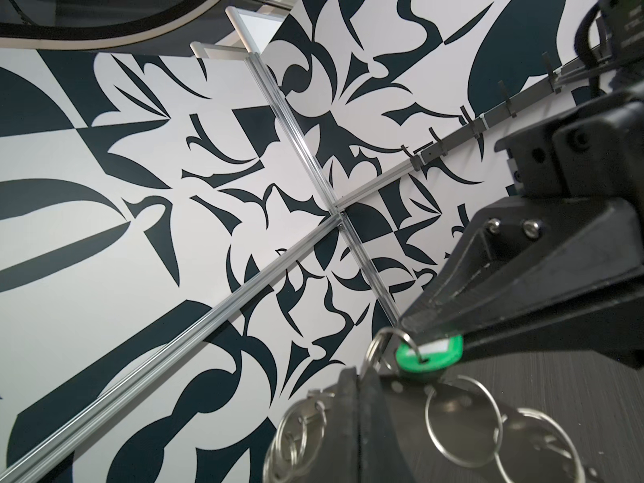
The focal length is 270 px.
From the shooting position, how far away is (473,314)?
86 millimetres

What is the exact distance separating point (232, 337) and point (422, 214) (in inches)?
21.83

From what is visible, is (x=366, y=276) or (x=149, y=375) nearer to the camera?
(x=149, y=375)

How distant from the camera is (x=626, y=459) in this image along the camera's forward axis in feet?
1.06

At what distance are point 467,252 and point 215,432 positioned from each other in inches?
23.40

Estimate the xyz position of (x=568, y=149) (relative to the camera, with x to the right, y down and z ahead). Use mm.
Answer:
(86, -30, 83)

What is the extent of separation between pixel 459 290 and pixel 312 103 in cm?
79.9

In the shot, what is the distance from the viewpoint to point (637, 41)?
0.10m

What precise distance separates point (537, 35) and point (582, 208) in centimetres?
60.3

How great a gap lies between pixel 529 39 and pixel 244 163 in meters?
0.67

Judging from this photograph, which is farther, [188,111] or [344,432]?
[188,111]

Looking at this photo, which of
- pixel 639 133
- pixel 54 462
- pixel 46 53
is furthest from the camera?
pixel 46 53

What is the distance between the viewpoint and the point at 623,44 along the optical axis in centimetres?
10.8

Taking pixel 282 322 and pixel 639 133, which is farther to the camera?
pixel 282 322

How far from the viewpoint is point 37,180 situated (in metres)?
0.47

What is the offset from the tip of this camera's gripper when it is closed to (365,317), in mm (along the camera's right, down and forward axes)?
(136, 183, 783)

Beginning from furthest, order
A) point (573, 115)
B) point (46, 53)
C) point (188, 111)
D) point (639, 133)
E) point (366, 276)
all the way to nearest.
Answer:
point (366, 276), point (188, 111), point (46, 53), point (573, 115), point (639, 133)

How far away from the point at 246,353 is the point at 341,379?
1.899 ft

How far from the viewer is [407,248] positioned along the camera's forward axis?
81.1 centimetres

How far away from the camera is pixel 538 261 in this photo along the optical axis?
0.08m

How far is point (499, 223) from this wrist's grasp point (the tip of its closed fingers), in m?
0.09

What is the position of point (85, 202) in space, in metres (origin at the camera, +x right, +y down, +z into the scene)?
(-0.388, -0.062, 0.503)

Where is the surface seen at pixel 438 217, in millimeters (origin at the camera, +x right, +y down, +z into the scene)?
(328, -64, 712)

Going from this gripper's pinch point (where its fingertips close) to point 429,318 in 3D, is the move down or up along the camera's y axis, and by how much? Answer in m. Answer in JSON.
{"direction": "up", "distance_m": 0.021}

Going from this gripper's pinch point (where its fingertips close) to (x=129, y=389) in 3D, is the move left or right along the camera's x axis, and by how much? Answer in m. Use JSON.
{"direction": "left", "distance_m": 0.301}

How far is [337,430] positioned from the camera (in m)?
0.07

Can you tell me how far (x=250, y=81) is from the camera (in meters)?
0.81
